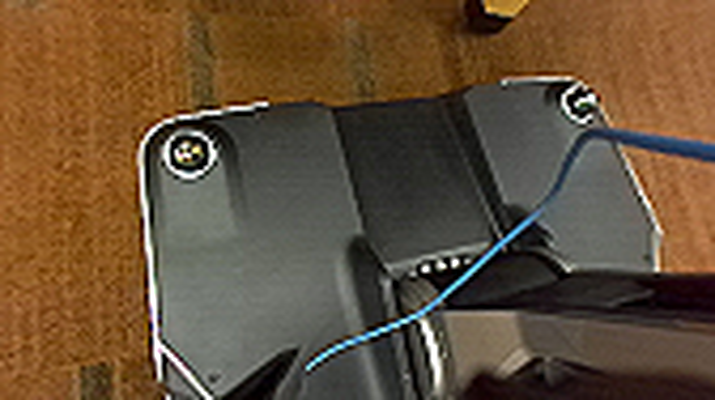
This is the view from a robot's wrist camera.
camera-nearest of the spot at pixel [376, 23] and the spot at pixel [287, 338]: The spot at pixel [287, 338]
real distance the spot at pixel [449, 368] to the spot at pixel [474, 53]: 78.5 cm
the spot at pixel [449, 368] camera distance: 33.2 cm
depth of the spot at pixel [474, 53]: 91.1 cm
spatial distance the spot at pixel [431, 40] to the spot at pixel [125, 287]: 79.4 cm
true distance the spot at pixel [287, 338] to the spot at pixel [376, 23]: 71.8 cm
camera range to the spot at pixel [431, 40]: 88.7 cm
